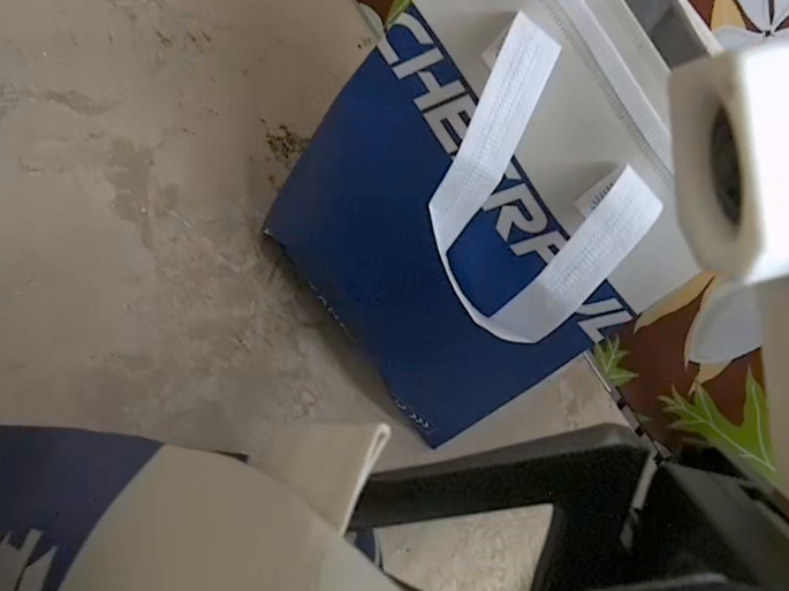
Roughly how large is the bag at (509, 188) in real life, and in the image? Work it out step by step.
Physical span ≈ 19.2 cm
Endpoints: (388, 25), (615, 329)
Apparent span = √((615 - 388)² + (329 - 25)²) = 379 px
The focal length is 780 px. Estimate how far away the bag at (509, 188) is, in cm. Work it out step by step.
Distance = focal length · physical span / apparent span = 780 · 19.2 / 379 = 39.5 cm
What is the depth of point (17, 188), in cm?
42.9
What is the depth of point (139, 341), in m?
0.436
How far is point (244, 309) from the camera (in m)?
0.486
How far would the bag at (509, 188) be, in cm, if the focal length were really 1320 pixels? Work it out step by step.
Distance = focal length · physical span / apparent span = 1320 · 19.2 / 379 = 66.9 cm
